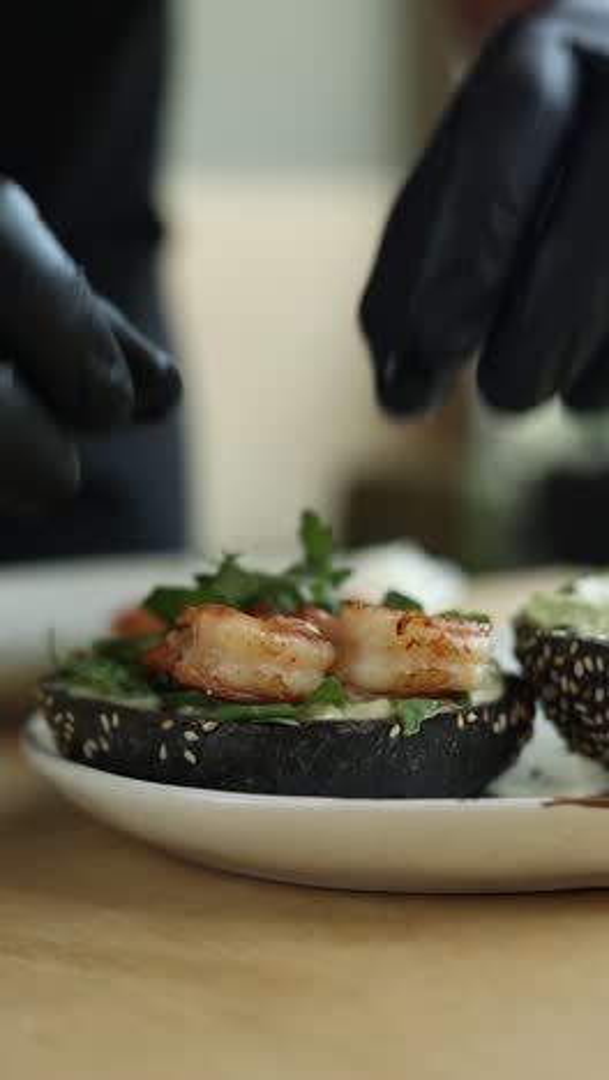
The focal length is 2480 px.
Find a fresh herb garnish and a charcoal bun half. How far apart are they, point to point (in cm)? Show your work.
Fresh herb garnish: pixel (264, 585), depth ≈ 58.7 cm
Charcoal bun half: pixel (298, 751), depth ≈ 53.1 cm
Gap in the image plane ≈ 3.5 cm
Depth gap = 58.7 - 53.1 = 5.6 cm
Distance = √(gap in the image plane² + depth gap²) = √(3.5² + 5.6²) = 6.6 cm
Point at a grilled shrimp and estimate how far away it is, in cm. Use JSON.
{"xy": [243, 654], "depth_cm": 54.1}
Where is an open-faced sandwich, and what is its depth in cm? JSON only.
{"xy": [289, 688], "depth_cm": 54.0}
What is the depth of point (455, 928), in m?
0.51
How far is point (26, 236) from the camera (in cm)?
59.6
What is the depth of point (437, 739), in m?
0.54
